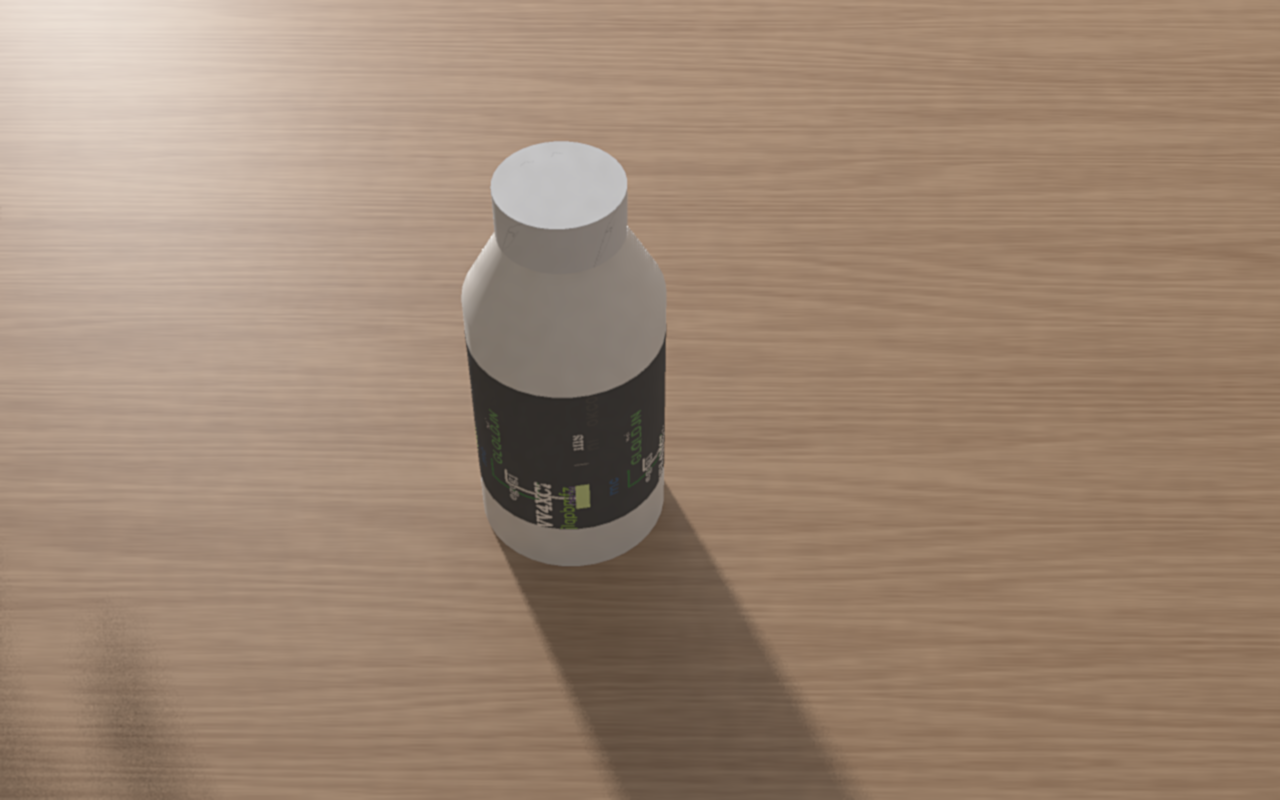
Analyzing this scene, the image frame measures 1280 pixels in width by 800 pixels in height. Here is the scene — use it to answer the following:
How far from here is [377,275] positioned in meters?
0.503

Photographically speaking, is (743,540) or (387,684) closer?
(387,684)

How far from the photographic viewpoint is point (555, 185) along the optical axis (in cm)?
36.7

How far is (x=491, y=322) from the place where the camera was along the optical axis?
1.239 feet

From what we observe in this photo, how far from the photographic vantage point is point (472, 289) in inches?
15.12

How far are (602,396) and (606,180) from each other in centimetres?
5.0

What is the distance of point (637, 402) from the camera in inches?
15.50

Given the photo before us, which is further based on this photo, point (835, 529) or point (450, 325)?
point (450, 325)

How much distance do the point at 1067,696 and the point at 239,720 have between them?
0.198 metres

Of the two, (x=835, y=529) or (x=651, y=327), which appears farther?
(x=835, y=529)

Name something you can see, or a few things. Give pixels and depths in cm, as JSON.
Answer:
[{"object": "bottle", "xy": [567, 360], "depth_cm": 37.4}]

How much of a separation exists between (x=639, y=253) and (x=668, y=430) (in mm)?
89

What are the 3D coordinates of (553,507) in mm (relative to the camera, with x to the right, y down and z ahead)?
(-21, 26, 411)

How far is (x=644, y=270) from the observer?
1.254ft

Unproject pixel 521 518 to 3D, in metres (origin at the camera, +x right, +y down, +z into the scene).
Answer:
(-0.030, 0.030, 0.419)

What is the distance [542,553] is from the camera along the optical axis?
0.426 metres

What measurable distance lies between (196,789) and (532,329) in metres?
0.132

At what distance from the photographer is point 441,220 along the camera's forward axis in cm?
52.0
